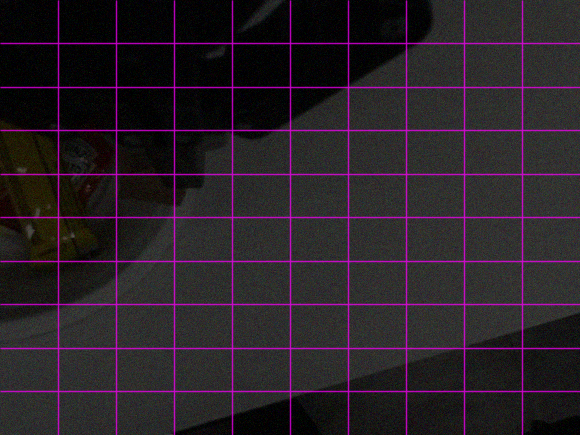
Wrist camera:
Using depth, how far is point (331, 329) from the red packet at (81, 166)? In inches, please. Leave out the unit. 5.7
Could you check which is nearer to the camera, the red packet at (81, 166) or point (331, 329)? red packet at (81, 166)
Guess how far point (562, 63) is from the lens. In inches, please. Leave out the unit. 10.7
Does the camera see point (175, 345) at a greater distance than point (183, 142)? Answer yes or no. Yes
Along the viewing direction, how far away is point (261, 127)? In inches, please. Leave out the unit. 4.7
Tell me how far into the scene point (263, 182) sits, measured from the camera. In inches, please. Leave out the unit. 9.1
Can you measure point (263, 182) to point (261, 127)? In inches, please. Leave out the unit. 4.4
